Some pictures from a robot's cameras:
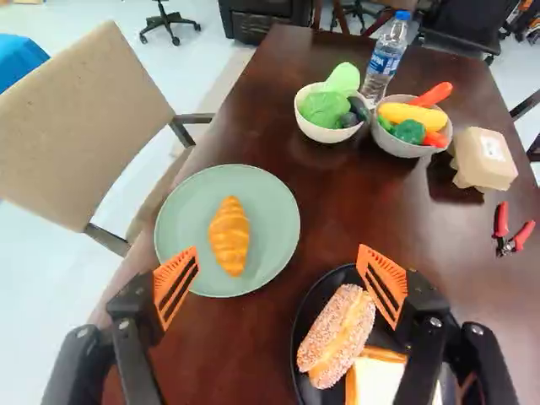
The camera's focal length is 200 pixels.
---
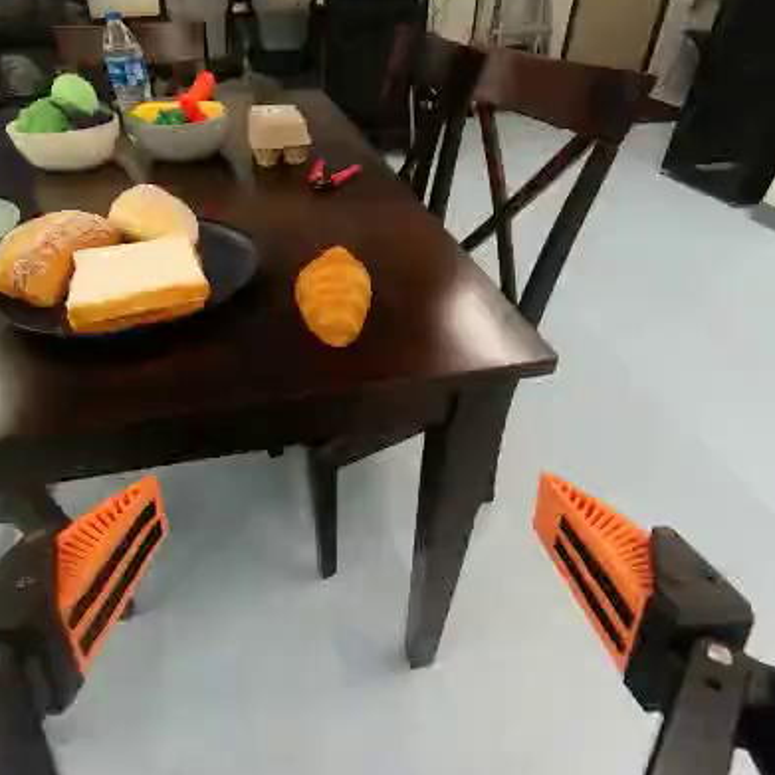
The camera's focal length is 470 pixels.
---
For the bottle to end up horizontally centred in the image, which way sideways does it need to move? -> right
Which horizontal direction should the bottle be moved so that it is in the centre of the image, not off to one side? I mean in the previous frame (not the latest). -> left
